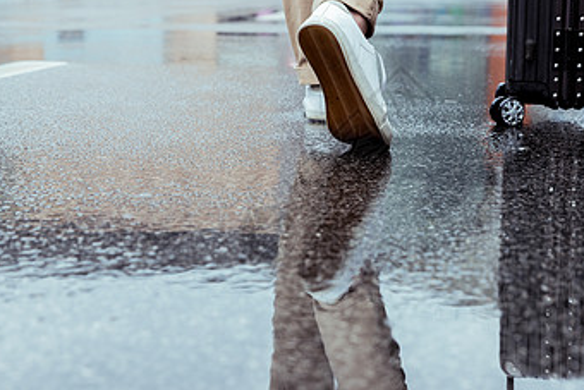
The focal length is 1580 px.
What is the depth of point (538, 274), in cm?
227.1
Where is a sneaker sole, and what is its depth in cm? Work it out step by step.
Pixel: (337, 86)
Edge pixels: (310, 26), (361, 138)
Span in pixels = sqrt((361 - 310)^2 + (138 - 26)^2) = 123 px
Actual span: about 23.4 cm
Distance = focal length * actual span / span in pixels = 1580 * 23.4 / 123 = 300.6 cm
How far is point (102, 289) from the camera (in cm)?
220.7
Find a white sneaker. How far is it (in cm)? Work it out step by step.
Pixel: (346, 74)
Edge pixels: (322, 4), (370, 136)
Span in pixels = sqrt((370 - 322)^2 + (136 - 4)^2) = 140 px
Actual span: about 26.7 cm
Distance = focal length * actual span / span in pixels = 1580 * 26.7 / 140 = 301.3 cm
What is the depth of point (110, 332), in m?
2.07
